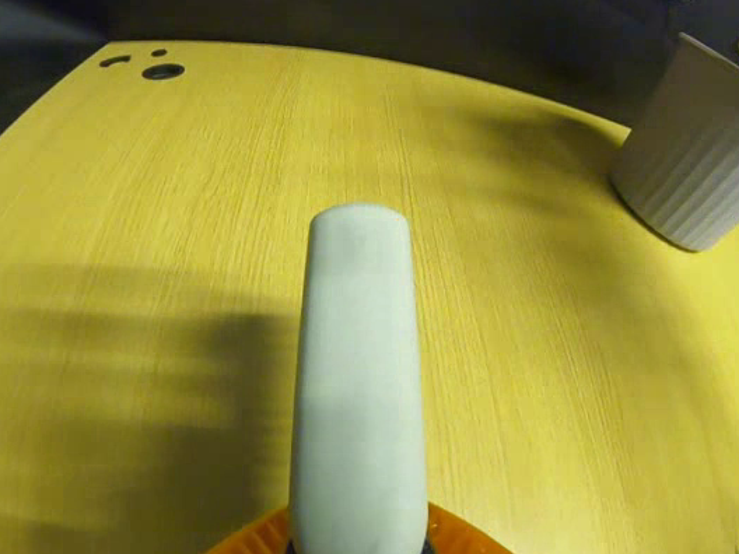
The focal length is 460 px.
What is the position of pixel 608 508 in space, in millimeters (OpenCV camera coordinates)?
(140, 148, 199)

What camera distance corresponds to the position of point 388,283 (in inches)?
5.20

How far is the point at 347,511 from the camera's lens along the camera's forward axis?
94mm

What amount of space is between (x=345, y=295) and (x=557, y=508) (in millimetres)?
188

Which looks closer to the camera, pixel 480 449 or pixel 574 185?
pixel 480 449

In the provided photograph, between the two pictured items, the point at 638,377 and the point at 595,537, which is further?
the point at 638,377

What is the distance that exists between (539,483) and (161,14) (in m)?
0.68

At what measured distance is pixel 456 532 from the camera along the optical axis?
0.343 feet

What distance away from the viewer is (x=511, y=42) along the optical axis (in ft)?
1.60

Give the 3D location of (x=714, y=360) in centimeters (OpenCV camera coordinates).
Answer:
(29.9, 7.5, 29.6)

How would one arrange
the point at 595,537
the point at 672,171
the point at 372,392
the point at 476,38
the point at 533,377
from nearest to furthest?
the point at 372,392
the point at 595,537
the point at 533,377
the point at 672,171
the point at 476,38

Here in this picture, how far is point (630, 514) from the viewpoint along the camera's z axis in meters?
0.20

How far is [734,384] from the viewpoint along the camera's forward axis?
28.0 centimetres

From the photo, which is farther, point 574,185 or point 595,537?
point 574,185

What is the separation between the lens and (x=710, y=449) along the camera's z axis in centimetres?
23.4

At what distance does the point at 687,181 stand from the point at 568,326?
9.16 inches

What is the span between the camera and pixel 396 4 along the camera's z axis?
0.45 meters

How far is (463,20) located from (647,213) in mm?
339

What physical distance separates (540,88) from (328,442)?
0.63m

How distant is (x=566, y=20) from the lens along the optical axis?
43.4cm

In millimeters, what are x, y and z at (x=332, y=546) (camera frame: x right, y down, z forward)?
(-8, 73, 89)

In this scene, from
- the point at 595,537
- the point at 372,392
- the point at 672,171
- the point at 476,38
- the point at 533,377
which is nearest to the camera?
the point at 372,392

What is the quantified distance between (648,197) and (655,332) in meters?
0.18
